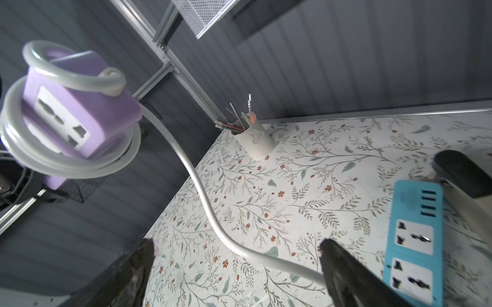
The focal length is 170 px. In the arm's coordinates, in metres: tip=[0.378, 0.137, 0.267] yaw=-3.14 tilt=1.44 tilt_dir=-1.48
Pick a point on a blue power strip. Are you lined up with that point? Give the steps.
Blue power strip: at (414, 247)
Where the gripper would land if lowered vertically: below the image
Gap right in the image ≈ 0.111 m
Gap up in the image ≈ 0.061 m
Image right, in the arm's axes = (cos(yaw), sin(yaw)) = (cos(-3.14), sin(-3.14)) = (-1.000, -0.002)
Image up, in the arm's axes = (-sin(yaw), cos(yaw)) = (0.002, -1.000)
Move = gap right · image right + gap up · image up = 0.111 · (-1.000, -0.002) + 0.061 · (0.002, -1.000) = (-0.111, -0.061) m
Goal = tip + move = (0.378, 0.137) + (-0.111, -0.061) = (0.267, 0.076) m
Distance to move = √((-0.111)² + (-0.061)²) = 0.127 m
Lined up (within 0.02 m)? 0.127 ≥ 0.02, so no
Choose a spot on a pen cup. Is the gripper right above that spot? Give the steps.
Pen cup: at (255, 140)
Where the gripper would land if lowered vertically: below the image
Gap right in the image ≈ -0.061 m
Gap up in the image ≈ 0.381 m
Image right, in the arm's axes = (cos(yaw), sin(yaw)) = (cos(-3.14), sin(-3.14)) = (-1.000, -0.002)
Image up, in the arm's axes = (-sin(yaw), cos(yaw)) = (0.002, -1.000)
Move = gap right · image right + gap up · image up = -0.061 · (-1.000, -0.002) + 0.381 · (0.002, -1.000) = (0.062, -0.381) m
Goal = tip + move = (0.378, 0.137) + (0.062, -0.381) = (0.440, -0.244) m
Distance to move = √(0.062² + (-0.381)²) = 0.386 m
Lined up (within 0.02 m)? 0.386 ≥ 0.02, so no
